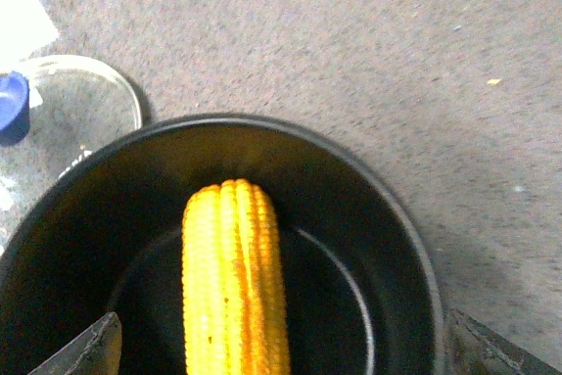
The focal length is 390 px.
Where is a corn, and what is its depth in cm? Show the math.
Location: (234, 301)
Edge pixels: (184, 326), (284, 320)
Size in the image = √((284 − 184)² + (326 − 320)²) = 100 px
Actual size ≈ 4.7 cm
Distance from the camera = focal length × actual size / size in the image = 390 × 4.7 / 100 = 18.3 cm
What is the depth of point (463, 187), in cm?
24.4
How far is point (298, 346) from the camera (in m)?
0.206
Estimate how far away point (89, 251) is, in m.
0.200
